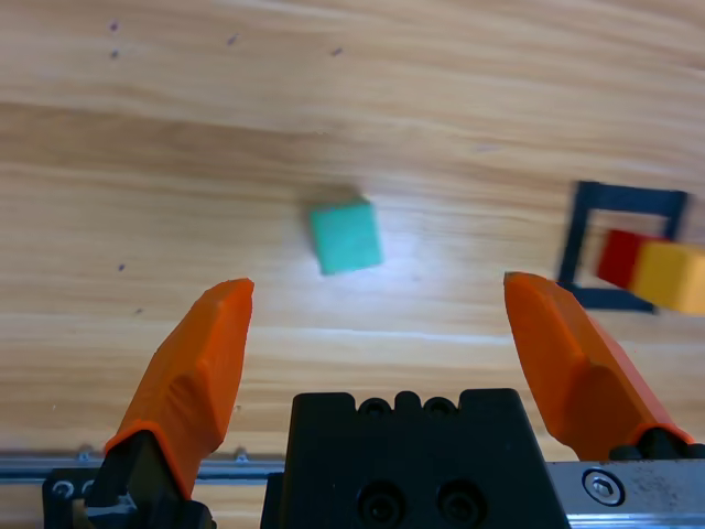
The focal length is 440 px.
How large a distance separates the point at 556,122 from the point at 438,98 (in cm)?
9.1

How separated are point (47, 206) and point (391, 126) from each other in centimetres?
23.5

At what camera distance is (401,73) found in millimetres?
290

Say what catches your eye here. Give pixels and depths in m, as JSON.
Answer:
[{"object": "rectangle", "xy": [579, 235], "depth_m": 0.337}, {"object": "green cube", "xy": [345, 236], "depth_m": 0.272}, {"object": "red cube", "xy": [619, 257], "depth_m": 0.324}]

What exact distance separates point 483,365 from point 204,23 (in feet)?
1.05

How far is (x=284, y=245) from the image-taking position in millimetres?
310

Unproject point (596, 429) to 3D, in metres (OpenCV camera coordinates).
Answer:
(0.056, 0.037, 0.098)

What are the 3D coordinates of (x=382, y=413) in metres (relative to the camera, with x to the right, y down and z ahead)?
(0.006, 0.028, 0.082)

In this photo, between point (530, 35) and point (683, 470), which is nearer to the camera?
point (683, 470)

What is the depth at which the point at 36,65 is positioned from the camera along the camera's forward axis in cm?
26.2

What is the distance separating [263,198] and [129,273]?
0.353 feet

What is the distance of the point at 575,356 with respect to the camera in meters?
0.10

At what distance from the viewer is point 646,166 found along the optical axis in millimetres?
329

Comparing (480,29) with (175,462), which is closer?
(175,462)

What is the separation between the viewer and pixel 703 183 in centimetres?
33.9

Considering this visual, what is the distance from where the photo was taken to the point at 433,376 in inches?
13.89

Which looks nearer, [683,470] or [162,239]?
[683,470]

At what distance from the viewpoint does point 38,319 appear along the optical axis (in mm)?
300
